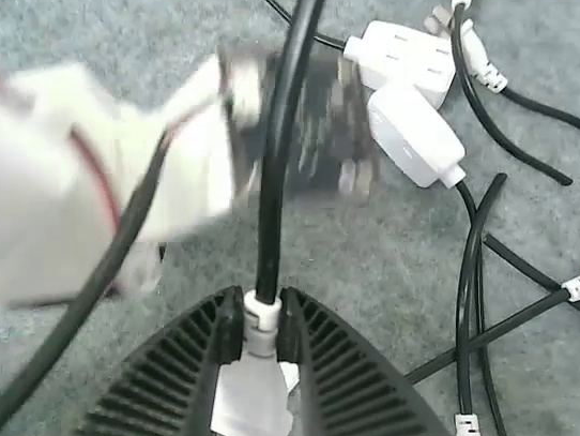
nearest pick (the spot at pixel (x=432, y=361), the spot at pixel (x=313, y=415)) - The spot at pixel (x=313, y=415).
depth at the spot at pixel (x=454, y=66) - 23.7 cm.
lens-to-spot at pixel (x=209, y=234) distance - 24.1 cm.
